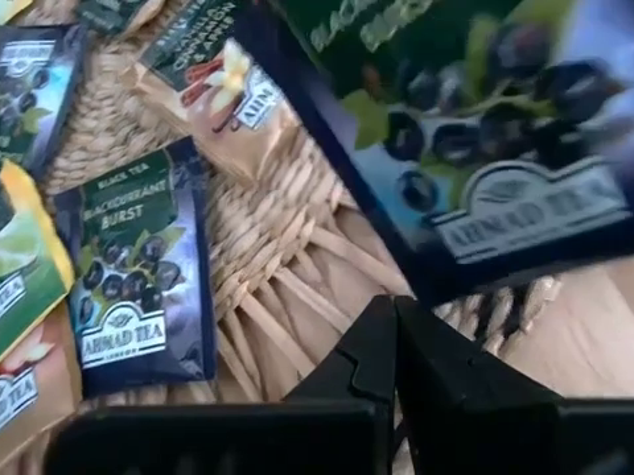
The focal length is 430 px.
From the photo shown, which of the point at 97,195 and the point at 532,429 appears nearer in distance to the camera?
the point at 532,429

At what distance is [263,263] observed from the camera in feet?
0.42

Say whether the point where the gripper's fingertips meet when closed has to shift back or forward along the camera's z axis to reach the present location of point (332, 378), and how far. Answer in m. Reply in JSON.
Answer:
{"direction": "back", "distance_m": 0.043}

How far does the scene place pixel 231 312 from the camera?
0.13 metres

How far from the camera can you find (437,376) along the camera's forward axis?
2.58 inches

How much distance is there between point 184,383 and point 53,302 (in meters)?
0.06

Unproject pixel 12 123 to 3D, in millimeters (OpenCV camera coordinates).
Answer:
(-127, -48, 192)

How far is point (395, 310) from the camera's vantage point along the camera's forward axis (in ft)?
0.30

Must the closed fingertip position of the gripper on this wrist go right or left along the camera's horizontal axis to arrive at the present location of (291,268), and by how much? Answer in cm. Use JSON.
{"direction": "left", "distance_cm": 2.7}

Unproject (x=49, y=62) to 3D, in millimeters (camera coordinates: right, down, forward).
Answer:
(-114, -75, 194)

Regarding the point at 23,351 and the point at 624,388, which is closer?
the point at 624,388

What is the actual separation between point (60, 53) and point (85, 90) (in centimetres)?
2.2

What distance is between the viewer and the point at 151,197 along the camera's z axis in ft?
0.48

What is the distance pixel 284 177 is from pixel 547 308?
0.08m

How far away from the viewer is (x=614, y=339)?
0.293 ft

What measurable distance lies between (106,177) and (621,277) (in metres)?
0.16

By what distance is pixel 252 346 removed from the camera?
4.89 inches

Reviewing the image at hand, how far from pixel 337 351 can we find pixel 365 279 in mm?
42

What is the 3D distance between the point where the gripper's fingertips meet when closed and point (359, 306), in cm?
1.0

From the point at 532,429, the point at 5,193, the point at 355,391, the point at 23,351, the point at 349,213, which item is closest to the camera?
the point at 532,429

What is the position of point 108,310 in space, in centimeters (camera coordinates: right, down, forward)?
(-6.4, 2.3, 14.0)

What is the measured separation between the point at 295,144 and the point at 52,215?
0.323 feet

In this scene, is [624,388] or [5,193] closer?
[624,388]

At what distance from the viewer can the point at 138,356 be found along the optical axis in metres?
0.13

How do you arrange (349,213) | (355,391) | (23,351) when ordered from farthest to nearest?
(23,351), (349,213), (355,391)

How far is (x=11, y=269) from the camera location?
0.524ft

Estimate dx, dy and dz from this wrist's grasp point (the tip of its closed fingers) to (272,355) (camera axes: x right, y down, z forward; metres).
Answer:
(-0.032, 0.013, 0.012)
